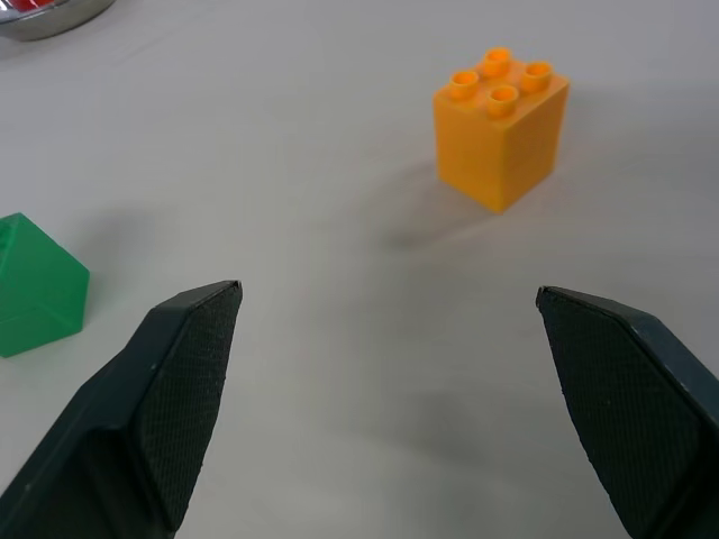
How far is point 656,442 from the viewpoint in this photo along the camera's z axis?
0.06 metres

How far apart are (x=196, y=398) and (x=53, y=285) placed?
0.14 meters

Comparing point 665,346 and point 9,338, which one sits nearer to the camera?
point 665,346

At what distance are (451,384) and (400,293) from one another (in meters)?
0.04

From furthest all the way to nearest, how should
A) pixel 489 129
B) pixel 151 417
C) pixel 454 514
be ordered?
pixel 489 129 → pixel 454 514 → pixel 151 417

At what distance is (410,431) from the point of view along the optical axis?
0.12 metres

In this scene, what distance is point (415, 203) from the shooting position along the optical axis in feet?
0.56

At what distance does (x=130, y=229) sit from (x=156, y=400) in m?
0.17

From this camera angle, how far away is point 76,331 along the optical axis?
179 mm

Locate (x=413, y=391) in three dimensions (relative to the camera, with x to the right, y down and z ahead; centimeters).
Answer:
(1.5, 3.3, 12.3)

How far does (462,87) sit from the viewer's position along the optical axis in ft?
0.49

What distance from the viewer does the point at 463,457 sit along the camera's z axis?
0.352 ft

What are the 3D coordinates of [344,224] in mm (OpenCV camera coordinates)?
(-6, -19, 174)

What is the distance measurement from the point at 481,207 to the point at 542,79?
1.86 inches

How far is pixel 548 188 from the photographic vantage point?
0.533 feet

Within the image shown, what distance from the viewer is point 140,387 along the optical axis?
6.0 centimetres

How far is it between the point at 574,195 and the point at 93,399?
0.16 meters

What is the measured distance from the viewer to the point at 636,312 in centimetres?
7.6

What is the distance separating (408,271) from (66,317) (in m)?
0.13

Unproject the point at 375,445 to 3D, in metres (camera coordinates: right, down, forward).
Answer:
(0.004, 0.046, 0.117)

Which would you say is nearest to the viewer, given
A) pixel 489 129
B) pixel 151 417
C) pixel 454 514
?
pixel 151 417

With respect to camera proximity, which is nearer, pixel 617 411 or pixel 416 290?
pixel 617 411

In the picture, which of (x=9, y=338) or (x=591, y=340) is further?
(x=9, y=338)
